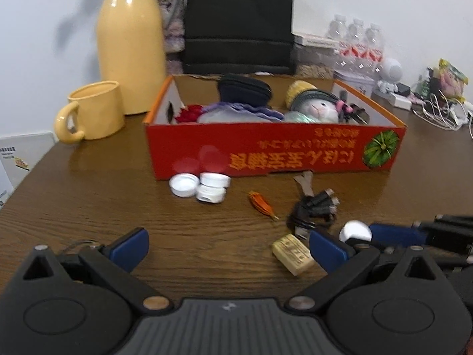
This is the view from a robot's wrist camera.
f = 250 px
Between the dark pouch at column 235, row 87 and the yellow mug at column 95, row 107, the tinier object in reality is the dark pouch.
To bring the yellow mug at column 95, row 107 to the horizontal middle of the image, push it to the right.
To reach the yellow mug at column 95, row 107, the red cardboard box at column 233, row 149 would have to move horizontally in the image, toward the left.
